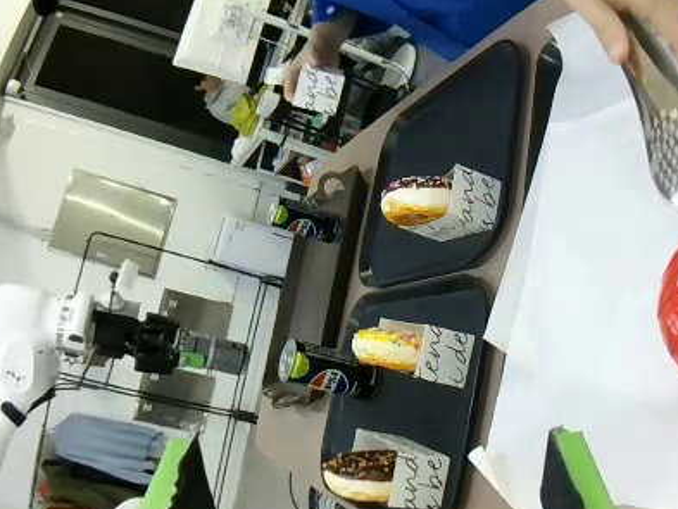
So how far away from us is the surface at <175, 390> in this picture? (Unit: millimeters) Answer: The camera is 3219 mm from the surface at <175, 390>.
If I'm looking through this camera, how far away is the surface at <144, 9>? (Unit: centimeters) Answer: The camera is 361.6 cm from the surface at <144, 9>.
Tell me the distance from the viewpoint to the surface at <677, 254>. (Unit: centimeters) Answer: Maybe 32.6 cm.
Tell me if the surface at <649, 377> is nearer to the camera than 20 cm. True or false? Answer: False
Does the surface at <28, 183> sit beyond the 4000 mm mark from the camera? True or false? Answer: False
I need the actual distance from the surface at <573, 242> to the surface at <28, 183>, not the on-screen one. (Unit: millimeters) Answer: The distance is about 3442 mm.
